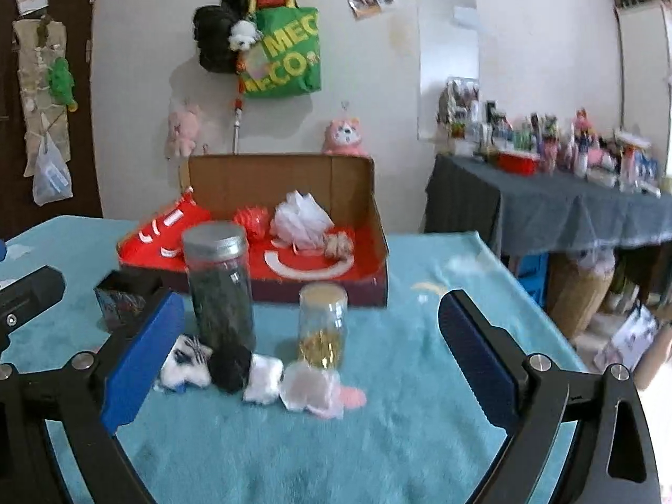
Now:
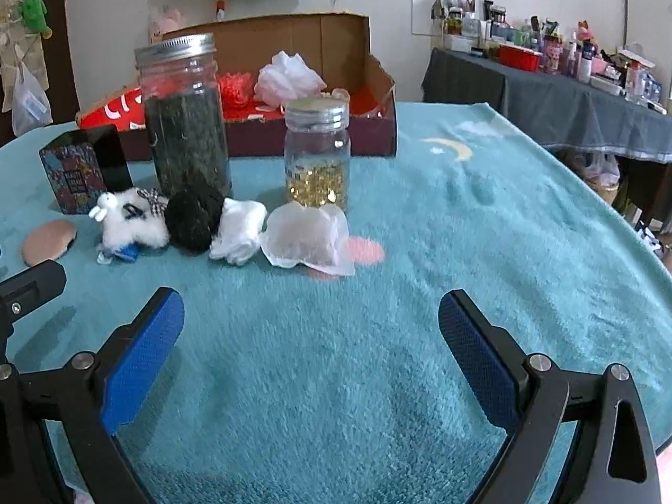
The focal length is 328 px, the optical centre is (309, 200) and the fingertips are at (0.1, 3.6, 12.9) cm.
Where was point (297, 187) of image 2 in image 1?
[306, 346]
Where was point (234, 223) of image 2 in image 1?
[260, 376]
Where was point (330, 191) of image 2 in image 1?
[330, 353]
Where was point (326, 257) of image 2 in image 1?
[324, 404]
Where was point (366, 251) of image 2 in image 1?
[353, 397]
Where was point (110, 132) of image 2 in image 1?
[157, 282]
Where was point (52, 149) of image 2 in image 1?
[106, 290]
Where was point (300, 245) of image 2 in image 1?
[306, 396]
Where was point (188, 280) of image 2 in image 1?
[227, 412]
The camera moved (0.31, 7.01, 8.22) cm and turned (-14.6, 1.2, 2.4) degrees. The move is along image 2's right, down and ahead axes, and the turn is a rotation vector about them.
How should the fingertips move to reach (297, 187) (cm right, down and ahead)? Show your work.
Match in image 1: (306, 346)
Lens distortion: too large to triangulate
Depth: about 21.2 cm
Right of the camera = (x - centre x) * depth / focal length = (297 - 309) * 21.2 / 328 = -0.8 cm
Down from the camera = (y - centre y) * depth / focal length = (187 - 200) * 21.2 / 328 = -0.8 cm
From the fingertips = (right, down, depth) - fingertips = (-0.8, -0.8, 21.2) - (0.1, 3.6, 12.9) = (-0.9, -4.4, 8.3) cm
Would the fingertips close on that exact spot? no
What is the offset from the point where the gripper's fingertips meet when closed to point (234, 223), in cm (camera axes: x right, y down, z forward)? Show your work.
Match in image 1: (260, 376)
Lens distortion: too large to triangulate
Depth: about 19.1 cm
Right of the camera = (x - centre x) * depth / focal length = (234 - 309) * 19.1 / 328 = -4.4 cm
Down from the camera = (y - centre y) * depth / focal length = (223 - 200) * 19.1 / 328 = 1.3 cm
From the fingertips = (right, down, depth) - fingertips = (-4.4, 1.3, 19.1) - (0.1, 3.6, 12.9) = (-4.5, -2.3, 6.2) cm
Would the fingertips close on that exact spot? no
